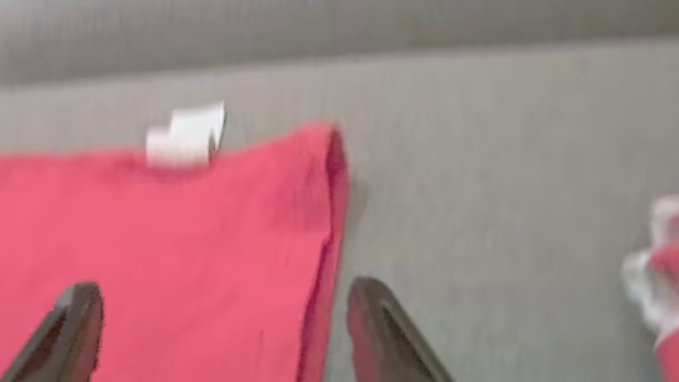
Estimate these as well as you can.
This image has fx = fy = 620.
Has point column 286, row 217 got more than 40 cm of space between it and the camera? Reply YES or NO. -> NO.
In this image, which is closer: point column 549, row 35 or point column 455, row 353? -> Point column 455, row 353.
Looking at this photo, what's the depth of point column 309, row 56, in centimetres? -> 42.4 cm.
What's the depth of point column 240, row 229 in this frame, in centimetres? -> 21.9 cm.
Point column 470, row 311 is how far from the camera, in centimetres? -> 19.5 cm.
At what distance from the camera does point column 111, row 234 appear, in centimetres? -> 22.0 cm.
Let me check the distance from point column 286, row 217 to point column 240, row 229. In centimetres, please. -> 1.7 cm.
